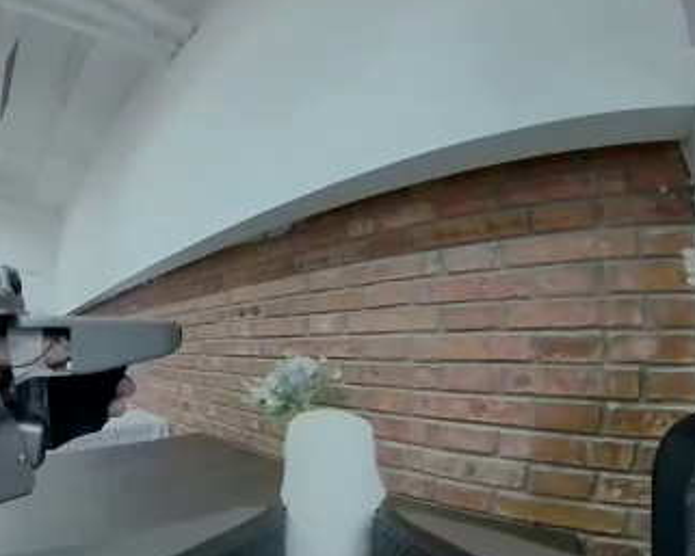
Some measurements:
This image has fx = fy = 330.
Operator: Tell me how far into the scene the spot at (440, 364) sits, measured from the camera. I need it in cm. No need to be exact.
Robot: 60 cm
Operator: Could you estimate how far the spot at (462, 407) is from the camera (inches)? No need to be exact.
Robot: 22 in
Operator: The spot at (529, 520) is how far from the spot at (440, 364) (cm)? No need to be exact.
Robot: 33 cm
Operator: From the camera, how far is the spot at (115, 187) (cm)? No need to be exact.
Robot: 179 cm
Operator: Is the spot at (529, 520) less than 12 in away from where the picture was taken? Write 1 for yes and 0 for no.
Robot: 0
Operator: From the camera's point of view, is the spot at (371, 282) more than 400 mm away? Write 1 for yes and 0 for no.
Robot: 1
